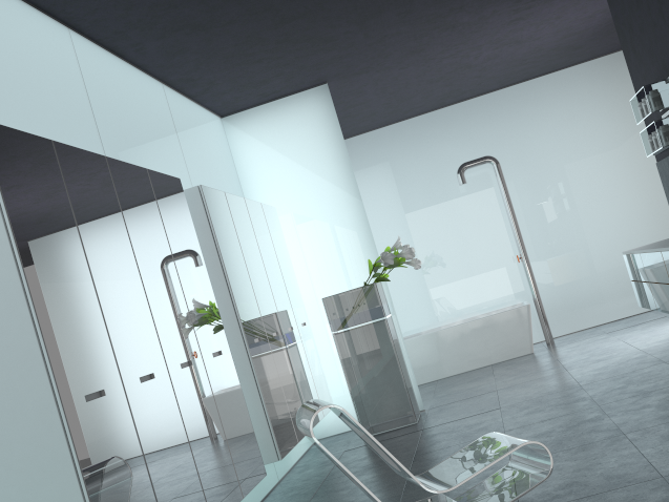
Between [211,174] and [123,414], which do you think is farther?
[211,174]

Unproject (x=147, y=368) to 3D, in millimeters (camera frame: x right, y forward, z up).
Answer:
(-1004, 5006, -630)

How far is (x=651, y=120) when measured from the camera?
352 inches

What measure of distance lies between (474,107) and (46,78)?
29.4 ft

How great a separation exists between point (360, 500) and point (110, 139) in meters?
3.15

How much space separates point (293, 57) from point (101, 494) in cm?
581

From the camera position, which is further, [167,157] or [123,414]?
[167,157]

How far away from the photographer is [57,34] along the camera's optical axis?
636 cm

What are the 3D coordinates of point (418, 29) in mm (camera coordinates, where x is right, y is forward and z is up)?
(842, 9362, 2209)

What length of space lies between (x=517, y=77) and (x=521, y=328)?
143 inches

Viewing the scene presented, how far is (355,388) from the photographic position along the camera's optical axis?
31.1 feet

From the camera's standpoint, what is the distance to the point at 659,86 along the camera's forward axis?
8.30m

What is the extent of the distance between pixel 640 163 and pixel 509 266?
2400 millimetres

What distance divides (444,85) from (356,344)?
454 centimetres

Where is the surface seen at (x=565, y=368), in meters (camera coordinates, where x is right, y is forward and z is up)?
(2.55, 10.19, -1.29)

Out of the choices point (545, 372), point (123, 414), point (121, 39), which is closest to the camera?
point (123, 414)

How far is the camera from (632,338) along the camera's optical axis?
1099 centimetres

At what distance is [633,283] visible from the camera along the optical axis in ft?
29.2

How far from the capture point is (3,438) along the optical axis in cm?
398

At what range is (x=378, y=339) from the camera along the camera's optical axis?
945 centimetres

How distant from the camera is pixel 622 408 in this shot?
706cm

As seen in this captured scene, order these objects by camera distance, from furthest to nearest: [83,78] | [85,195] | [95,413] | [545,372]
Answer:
1. [545,372]
2. [83,78]
3. [85,195]
4. [95,413]

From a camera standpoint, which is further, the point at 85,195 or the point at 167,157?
the point at 167,157
